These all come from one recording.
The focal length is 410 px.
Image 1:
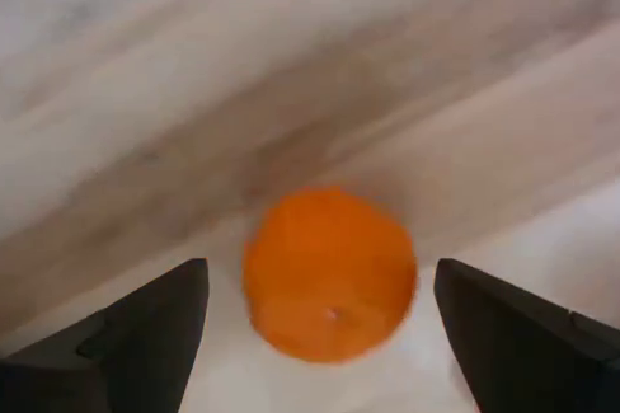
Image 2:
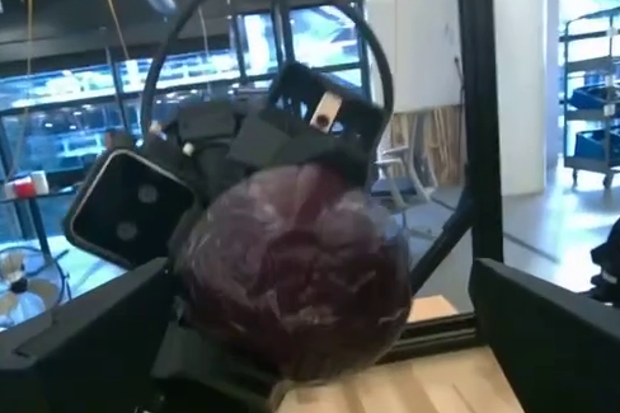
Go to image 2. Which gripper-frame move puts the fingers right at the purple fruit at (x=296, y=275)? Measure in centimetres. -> 0.9 to the left, 0.4 up, 0.7 back
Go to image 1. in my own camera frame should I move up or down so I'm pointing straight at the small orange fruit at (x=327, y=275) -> up
